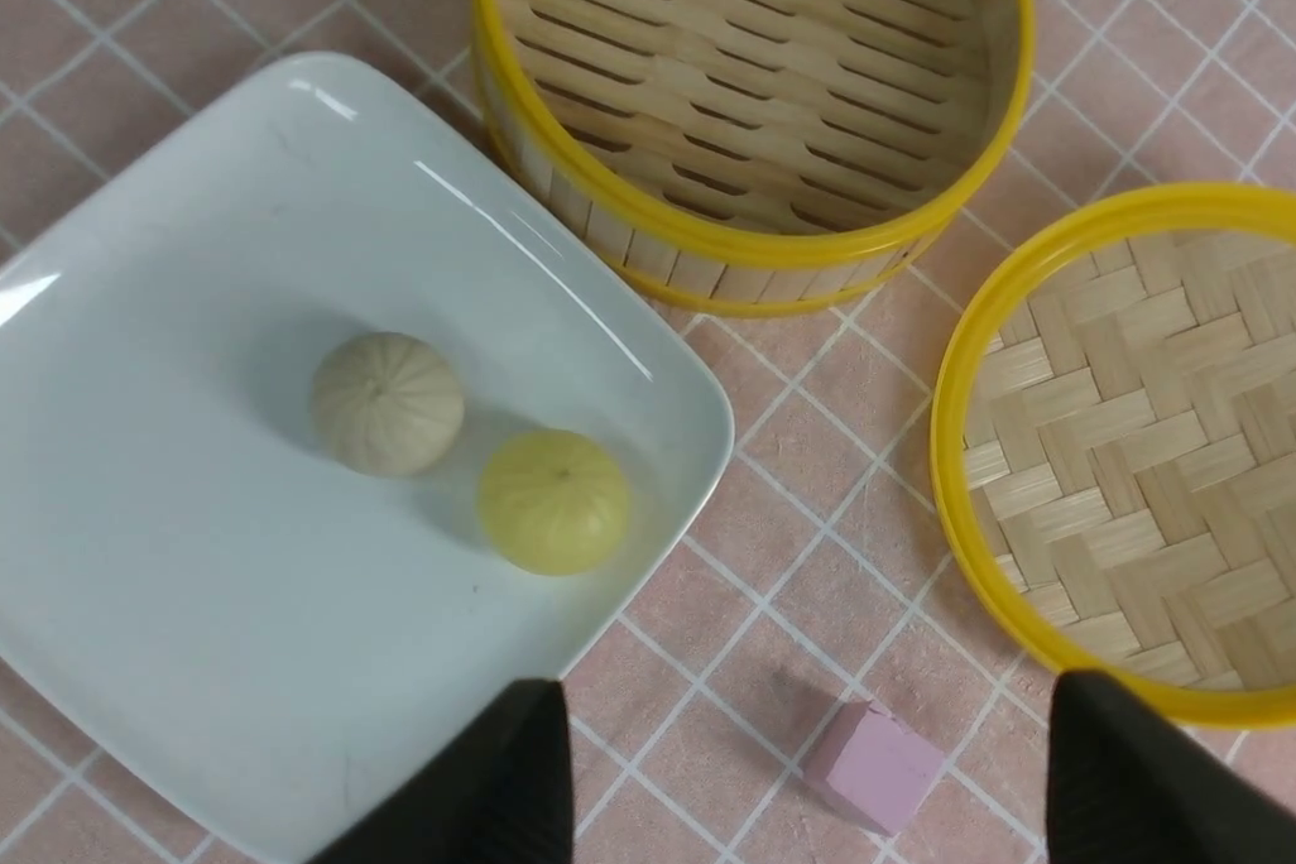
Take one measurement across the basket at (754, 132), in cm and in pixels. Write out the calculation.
Physical span ≈ 20.0 cm
Edges: (499, 152), (1003, 152)
Span in pixels = 1003 - 499 = 504 px
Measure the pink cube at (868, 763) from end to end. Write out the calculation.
Physical span ≈ 4.3 cm
Edges: (825, 735), (923, 800)
Span in pixels = √((923 - 825)² + (800 - 735)²) = 118 px
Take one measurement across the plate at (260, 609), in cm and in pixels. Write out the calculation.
Physical span ≈ 24.4 cm
Edges: (56, 704), (531, 199)
Span in pixels = √((531 - 56)² + (704 - 199)²) = 693 px
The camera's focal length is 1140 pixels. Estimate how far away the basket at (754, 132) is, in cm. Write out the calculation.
Distance from the camera = focal length · physical span / span in pixels = 1140 · 20.0 / 504 = 45.2 cm
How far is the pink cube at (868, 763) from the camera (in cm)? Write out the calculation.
Distance from the camera = focal length · physical span / span in pixels = 1140 · 4.3 / 118 = 41.5 cm
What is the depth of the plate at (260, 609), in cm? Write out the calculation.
Distance from the camera = focal length · physical span / span in pixels = 1140 · 24.4 / 693 = 40.1 cm
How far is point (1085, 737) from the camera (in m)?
0.104
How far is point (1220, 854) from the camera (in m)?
0.081
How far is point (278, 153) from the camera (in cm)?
44.8
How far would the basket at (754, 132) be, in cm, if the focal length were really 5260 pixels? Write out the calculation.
Distance from the camera = focal length · physical span / span in pixels = 5260 · 20.0 / 504 = 208.7 cm
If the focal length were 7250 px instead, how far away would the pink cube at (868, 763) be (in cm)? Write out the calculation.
Distance from the camera = focal length · physical span / span in pixels = 7250 · 4.3 / 118 = 264.2 cm
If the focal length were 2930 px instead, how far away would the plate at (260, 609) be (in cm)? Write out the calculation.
Distance from the camera = focal length · physical span / span in pixels = 2930 · 24.4 / 693 = 103.2 cm
